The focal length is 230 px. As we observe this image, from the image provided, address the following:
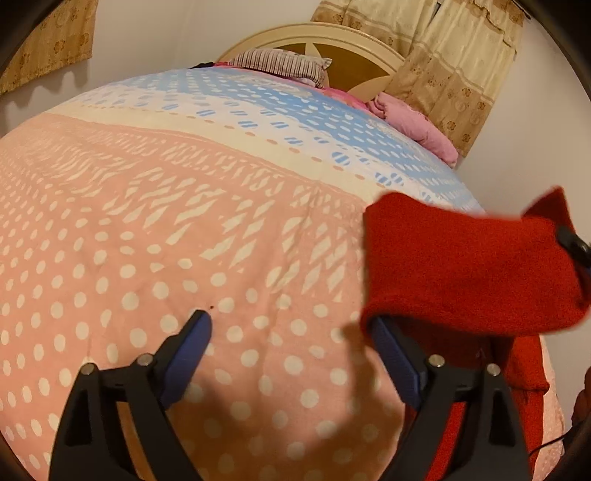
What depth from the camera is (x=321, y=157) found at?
0.294m

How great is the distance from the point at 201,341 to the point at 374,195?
261mm

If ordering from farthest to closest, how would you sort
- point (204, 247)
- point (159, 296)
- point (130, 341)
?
point (204, 247) → point (159, 296) → point (130, 341)

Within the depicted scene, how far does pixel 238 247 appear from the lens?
0.494 feet

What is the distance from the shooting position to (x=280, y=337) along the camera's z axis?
0.371ft

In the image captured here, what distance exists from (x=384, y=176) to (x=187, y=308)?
1.136 ft

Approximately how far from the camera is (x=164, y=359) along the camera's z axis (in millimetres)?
68

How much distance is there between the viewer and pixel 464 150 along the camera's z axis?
1.254 metres

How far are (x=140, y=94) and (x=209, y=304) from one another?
0.504 m

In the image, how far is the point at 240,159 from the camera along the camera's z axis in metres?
0.222

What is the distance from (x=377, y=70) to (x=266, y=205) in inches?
64.75

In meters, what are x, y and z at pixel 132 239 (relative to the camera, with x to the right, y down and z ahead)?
(-0.102, -0.008, 0.122)

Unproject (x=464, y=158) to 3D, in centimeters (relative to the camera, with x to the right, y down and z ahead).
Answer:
(148.0, -78.3, 134.3)

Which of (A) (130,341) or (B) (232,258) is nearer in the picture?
(A) (130,341)

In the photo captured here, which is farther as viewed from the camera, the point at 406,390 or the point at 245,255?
the point at 245,255

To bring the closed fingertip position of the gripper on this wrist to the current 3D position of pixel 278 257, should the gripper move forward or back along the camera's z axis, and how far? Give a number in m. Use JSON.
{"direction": "forward", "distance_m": 0.023}

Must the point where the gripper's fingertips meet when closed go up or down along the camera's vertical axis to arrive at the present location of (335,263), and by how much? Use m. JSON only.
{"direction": "up", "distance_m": 0.026}

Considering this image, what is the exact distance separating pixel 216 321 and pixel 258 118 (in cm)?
34.1

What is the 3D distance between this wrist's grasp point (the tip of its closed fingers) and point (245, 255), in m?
0.046

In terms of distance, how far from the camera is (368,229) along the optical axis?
0.635ft

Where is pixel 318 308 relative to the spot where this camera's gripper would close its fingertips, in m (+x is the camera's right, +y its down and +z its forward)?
(0.019, 0.000, 0.002)

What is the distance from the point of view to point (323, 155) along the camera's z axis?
303 millimetres

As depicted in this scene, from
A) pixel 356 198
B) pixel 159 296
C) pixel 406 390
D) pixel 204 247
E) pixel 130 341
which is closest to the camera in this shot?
pixel 406 390

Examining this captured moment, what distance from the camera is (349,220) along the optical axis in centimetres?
21.1

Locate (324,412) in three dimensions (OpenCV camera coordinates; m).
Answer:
(0.018, 0.079, 0.089)
